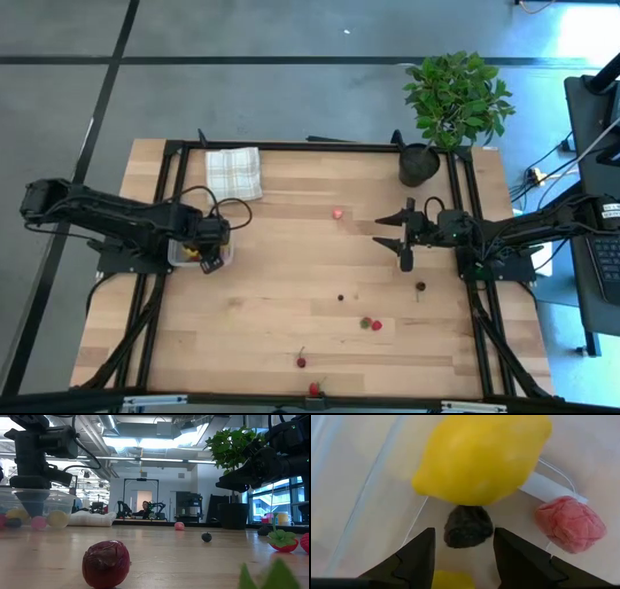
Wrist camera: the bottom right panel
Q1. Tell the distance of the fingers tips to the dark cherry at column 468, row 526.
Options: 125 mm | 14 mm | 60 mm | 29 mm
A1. 14 mm

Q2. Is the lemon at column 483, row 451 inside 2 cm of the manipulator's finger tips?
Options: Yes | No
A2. No

